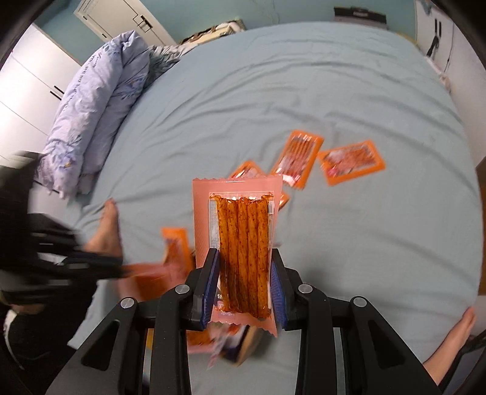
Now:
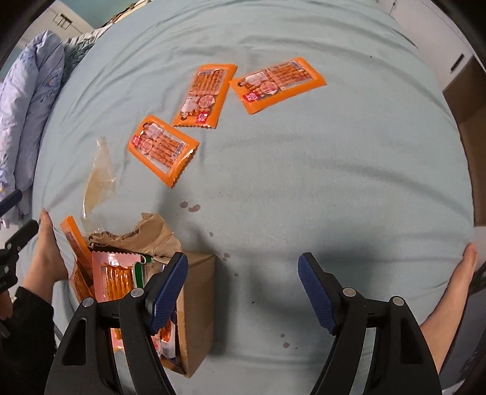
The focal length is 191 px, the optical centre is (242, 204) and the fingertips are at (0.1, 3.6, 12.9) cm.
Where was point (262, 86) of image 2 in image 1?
[341, 164]
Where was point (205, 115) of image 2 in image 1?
[296, 177]
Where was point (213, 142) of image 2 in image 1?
[299, 200]
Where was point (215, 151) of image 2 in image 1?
[299, 208]
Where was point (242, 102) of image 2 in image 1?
[325, 174]
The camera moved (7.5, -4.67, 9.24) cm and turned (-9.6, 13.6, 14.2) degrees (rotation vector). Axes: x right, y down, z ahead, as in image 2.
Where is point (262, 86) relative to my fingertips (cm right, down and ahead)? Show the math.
Match in image 1: (341, 164)
Lens distortion: too large to triangulate
Depth: about 17.9 cm
Right of the camera: about 2.2 cm
Down from the camera: about -13.0 cm
Offset = (right, down, depth) - fingertips = (2.2, -13.0, 17.9) - (0.1, 3.6, 12.9) = (2.1, -16.6, 5.0) cm
Between the fingers? no
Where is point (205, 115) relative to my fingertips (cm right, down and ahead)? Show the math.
Match in image 1: (296, 177)
Lens distortion: too large to triangulate
Depth: about 18.9 cm
Right of the camera: about -4.1 cm
Down from the camera: about -9.7 cm
Offset = (right, down, depth) - fingertips = (-4.1, -9.7, 18.9) - (0.1, 3.6, 12.9) = (-4.2, -13.3, 6.0) cm
Between the fingers? no
